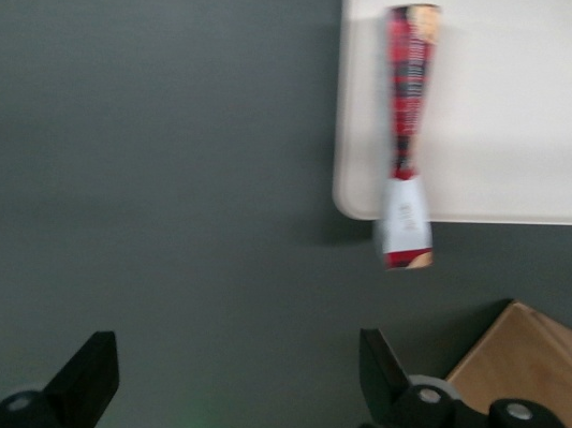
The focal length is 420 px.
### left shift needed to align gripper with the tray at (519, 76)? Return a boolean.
False

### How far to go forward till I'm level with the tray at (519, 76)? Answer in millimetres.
Close to 283mm.

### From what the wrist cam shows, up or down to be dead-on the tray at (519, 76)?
Go up.

